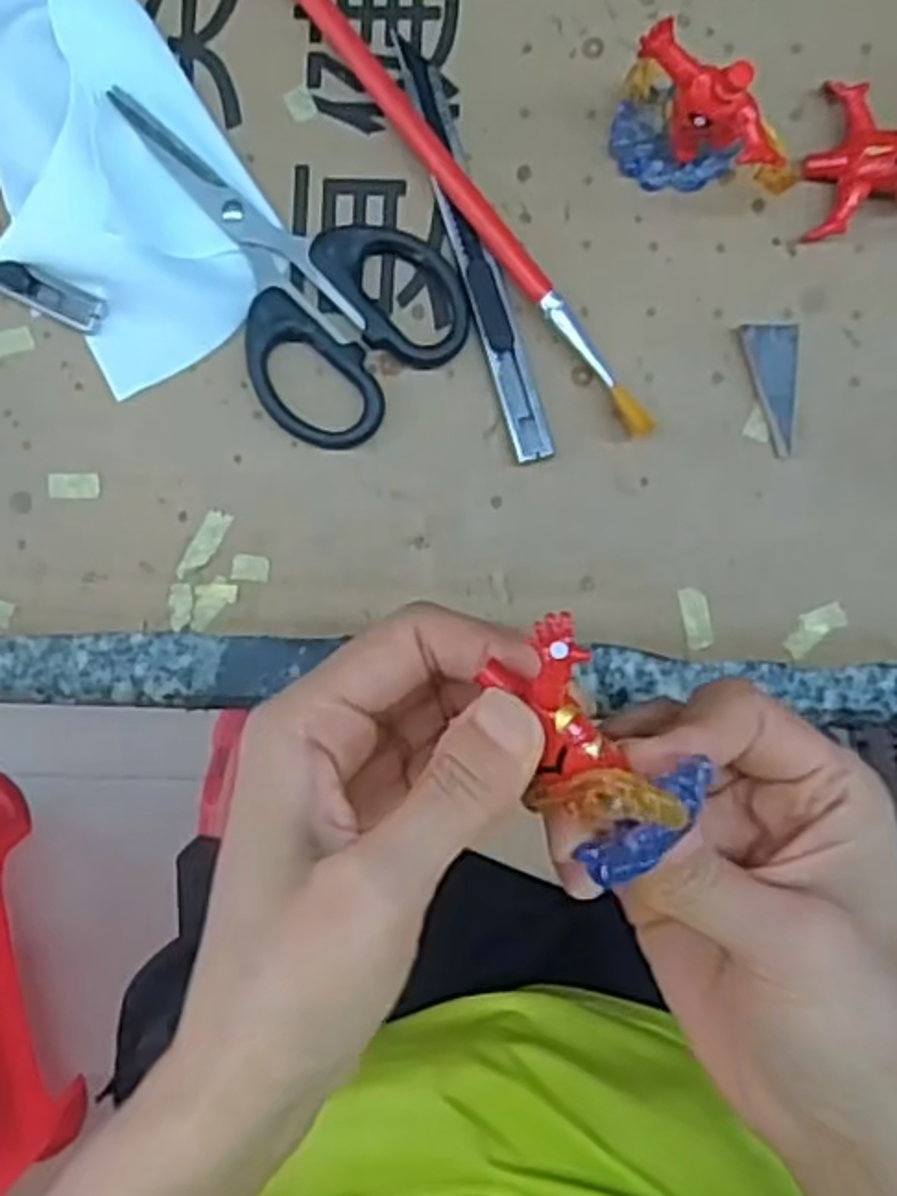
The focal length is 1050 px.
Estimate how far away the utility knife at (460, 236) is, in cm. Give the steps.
Opposite edges: (407, 41), (536, 464)
Physical span parallel to the image plane ~ 13.3 cm
Span in the image = sqrt((536 - 407)**2 + (464 - 41)**2) = 442 px
Depth = focal length * physical span / span in the image = 1050 * 13.3 / 442 = 31.6 cm
